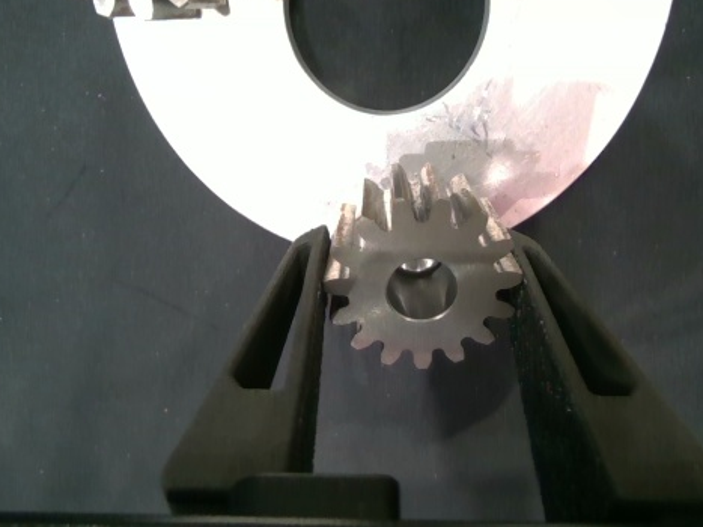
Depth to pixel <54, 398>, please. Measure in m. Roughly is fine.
0.20
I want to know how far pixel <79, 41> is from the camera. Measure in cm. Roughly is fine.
14
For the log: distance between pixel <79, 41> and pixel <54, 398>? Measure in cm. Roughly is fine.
14
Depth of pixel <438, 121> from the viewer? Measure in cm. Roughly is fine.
14
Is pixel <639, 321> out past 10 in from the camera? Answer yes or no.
no
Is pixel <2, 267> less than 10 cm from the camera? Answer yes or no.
no
